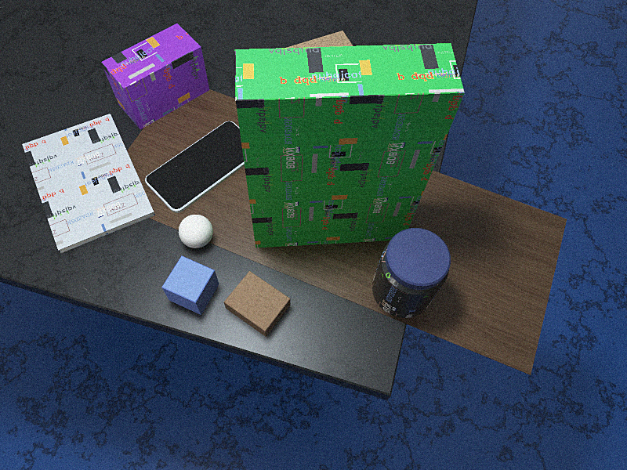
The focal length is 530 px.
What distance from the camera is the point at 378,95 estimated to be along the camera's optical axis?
450 mm

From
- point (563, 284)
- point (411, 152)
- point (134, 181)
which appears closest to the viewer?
point (411, 152)

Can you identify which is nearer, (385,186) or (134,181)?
(385,186)

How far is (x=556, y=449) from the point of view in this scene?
1.349m

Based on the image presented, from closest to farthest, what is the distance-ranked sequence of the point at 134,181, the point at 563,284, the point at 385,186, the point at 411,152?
the point at 411,152 → the point at 385,186 → the point at 134,181 → the point at 563,284

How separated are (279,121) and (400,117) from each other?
10.8cm

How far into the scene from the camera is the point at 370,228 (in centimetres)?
66.6

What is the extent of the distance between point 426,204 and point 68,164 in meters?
0.494

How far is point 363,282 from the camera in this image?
67.4cm

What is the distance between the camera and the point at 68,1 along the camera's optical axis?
889mm

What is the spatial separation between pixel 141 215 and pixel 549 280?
1.758 ft

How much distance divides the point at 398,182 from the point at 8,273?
492 mm

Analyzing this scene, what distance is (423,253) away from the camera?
57.9cm

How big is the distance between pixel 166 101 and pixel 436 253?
0.445 meters

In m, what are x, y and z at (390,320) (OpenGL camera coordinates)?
(0.095, -0.105, -0.653)

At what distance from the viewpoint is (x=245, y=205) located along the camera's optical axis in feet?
2.360

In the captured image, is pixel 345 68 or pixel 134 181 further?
pixel 134 181

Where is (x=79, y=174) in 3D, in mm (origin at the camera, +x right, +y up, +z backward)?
(-317, 82, -721)

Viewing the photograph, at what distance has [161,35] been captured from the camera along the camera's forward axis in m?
0.740

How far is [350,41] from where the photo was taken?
870mm

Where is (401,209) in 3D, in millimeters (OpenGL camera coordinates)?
(104, 30, -630)

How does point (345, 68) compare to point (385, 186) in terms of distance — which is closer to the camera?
point (345, 68)

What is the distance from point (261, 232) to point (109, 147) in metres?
0.267
